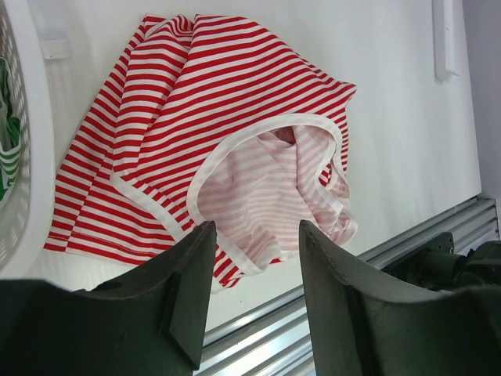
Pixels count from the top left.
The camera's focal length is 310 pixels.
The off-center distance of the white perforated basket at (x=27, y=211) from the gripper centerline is 14.1cm to the left.
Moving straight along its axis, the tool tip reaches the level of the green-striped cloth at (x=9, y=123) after 8.5cm.
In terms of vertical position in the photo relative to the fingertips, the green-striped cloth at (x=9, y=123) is further up.
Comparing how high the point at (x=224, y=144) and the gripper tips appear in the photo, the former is higher.
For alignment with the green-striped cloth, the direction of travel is left.
